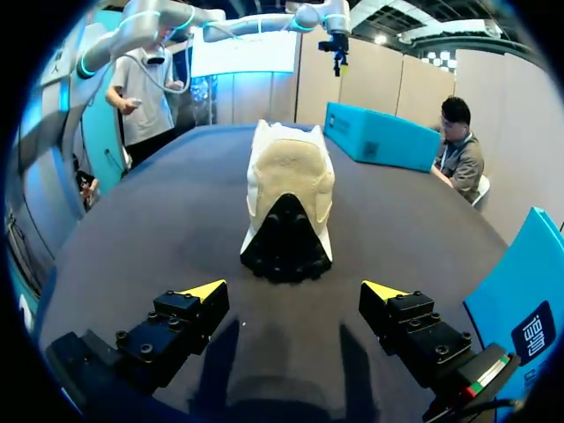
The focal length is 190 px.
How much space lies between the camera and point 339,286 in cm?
16.6

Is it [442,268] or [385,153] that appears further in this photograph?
[385,153]

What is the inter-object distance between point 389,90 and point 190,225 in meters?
2.633

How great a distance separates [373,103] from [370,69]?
48.2 cm

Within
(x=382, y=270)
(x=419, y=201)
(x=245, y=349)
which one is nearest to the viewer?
(x=245, y=349)

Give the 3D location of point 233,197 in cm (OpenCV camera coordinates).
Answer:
(-9.4, -3.0, 28.0)

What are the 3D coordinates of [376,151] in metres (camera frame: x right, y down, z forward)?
(0.221, -0.176, 0.441)

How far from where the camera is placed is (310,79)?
1602mm

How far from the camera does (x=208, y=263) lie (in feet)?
0.578

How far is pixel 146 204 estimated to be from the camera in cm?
25.2

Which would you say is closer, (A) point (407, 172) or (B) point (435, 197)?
(B) point (435, 197)

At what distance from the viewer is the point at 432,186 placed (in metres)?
0.397

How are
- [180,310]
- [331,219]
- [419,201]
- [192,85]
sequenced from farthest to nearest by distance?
[192,85], [419,201], [331,219], [180,310]

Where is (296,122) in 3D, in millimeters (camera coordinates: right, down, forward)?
(25, -1053, 1875)

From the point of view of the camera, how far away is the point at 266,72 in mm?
1493

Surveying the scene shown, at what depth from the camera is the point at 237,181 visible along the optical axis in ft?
1.058

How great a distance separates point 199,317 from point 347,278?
141 mm

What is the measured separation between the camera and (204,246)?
0.640 feet

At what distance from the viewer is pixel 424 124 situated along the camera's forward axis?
6.019 ft

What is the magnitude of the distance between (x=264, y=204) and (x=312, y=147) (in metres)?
0.054

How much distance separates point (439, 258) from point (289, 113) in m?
1.987

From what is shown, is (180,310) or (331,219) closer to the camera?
(180,310)

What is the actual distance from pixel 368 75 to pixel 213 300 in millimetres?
2583
